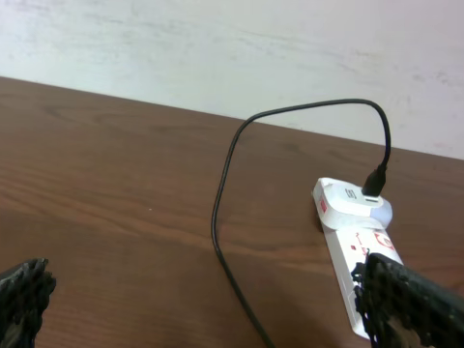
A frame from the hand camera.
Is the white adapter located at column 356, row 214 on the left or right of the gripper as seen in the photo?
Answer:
That's right.
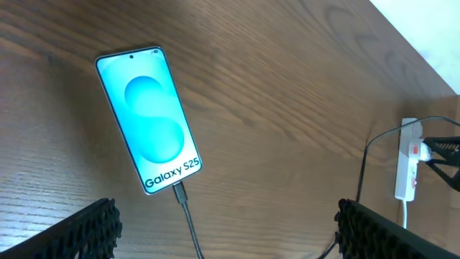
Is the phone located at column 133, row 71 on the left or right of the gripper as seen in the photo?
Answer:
That's left.
